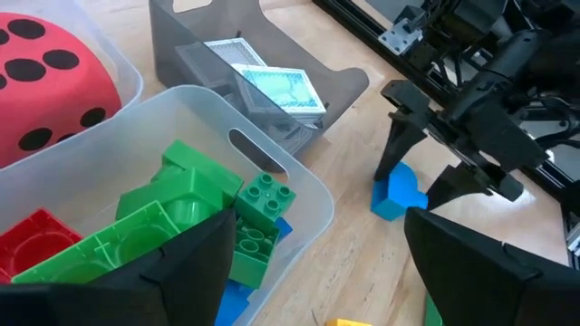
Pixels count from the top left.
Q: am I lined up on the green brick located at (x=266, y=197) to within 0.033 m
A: Nope
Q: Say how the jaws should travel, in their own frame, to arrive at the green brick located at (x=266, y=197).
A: 0.028 m left, 0.036 m down and 0.090 m forward
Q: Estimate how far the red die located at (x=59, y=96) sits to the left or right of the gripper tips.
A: 0.142 m left
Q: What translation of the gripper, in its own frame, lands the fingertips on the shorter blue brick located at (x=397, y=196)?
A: 0.099 m right, 0.079 m down and 0.183 m forward
